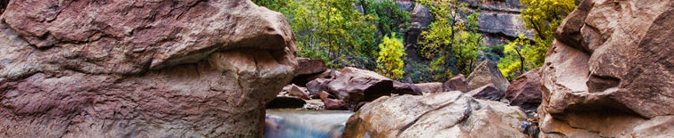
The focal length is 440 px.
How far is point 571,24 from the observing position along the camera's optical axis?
574 cm

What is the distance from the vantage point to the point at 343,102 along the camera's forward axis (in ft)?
37.7

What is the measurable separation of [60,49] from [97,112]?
3.10 feet

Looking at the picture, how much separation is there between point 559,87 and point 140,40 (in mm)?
5087

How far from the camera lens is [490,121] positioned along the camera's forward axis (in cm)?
591

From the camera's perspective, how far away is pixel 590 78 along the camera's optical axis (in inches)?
187

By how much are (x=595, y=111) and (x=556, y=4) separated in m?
10.9

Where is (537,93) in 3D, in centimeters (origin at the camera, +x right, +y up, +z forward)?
(417, -50, 923)

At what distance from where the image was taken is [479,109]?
619 cm

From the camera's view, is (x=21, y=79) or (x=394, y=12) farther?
(x=394, y=12)

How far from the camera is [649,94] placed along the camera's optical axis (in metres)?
4.19

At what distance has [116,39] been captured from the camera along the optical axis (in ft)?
17.5

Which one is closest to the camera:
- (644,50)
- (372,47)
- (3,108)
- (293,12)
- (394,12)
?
(644,50)

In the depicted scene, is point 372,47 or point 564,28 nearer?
point 564,28

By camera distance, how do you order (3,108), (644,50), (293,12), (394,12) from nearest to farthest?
(644,50) < (3,108) < (293,12) < (394,12)

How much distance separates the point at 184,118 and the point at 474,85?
504 inches

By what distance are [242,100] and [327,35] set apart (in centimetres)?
1866

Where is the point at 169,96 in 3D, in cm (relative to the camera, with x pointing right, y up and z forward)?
(-211, -35, 542)

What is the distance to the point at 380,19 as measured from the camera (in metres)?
36.3

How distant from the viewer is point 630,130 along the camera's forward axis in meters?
4.34

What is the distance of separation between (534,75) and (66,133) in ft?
28.9

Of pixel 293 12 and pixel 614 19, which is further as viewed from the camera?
pixel 293 12

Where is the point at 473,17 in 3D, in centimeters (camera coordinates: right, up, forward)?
(944, 357, 3077)
